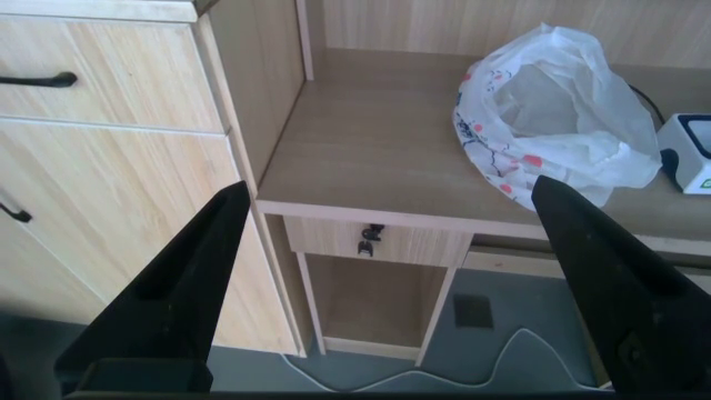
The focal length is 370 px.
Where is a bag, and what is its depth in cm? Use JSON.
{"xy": [556, 111], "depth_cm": 61.4}
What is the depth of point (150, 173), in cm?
48.1
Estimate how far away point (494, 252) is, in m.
0.553
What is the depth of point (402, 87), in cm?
67.0
